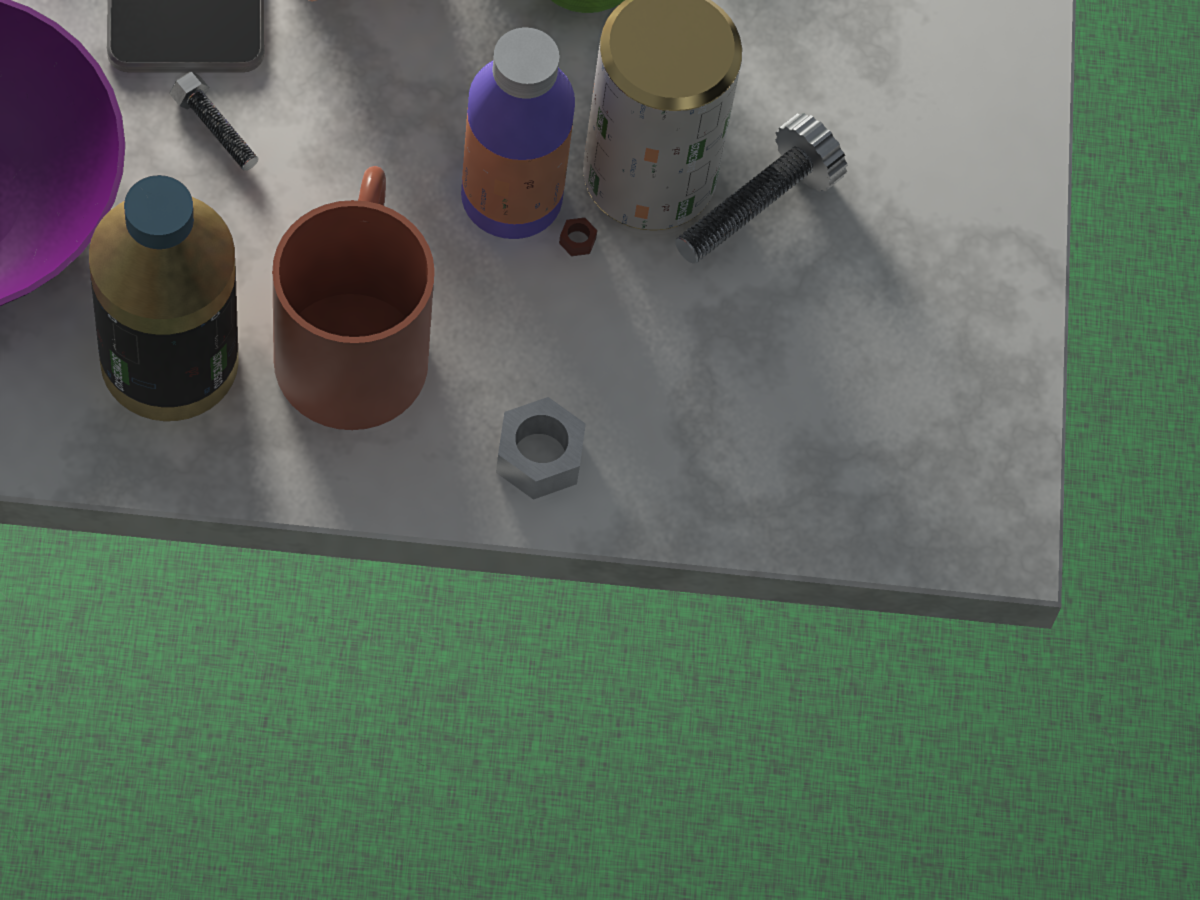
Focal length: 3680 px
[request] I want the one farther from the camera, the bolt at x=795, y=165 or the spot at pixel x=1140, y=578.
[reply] The spot at pixel x=1140, y=578
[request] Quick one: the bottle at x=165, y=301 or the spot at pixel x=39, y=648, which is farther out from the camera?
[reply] The spot at pixel x=39, y=648
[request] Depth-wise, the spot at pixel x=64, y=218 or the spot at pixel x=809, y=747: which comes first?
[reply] The spot at pixel x=64, y=218
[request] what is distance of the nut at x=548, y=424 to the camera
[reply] 1.73m
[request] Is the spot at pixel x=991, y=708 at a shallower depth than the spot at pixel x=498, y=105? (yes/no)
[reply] No
